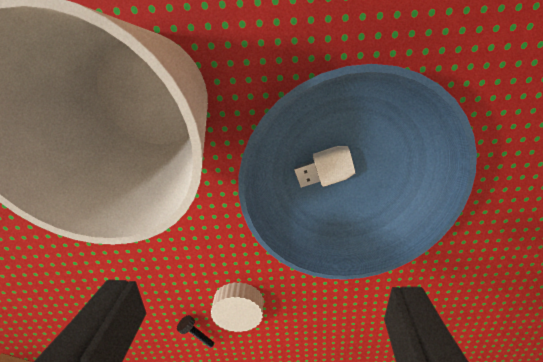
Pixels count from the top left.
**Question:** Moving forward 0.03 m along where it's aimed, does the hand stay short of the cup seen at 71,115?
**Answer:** yes

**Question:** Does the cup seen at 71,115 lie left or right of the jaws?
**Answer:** left

